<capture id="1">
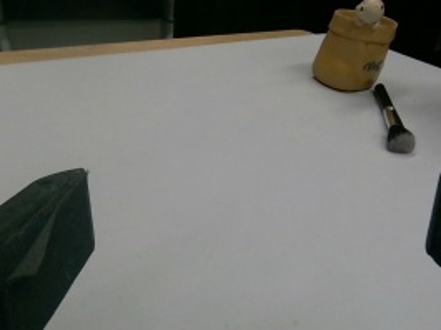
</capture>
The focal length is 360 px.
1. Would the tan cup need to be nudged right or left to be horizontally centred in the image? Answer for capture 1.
left
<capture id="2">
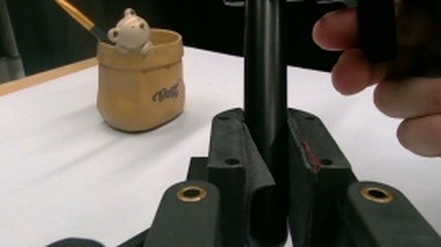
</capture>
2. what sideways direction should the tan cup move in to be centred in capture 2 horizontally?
right
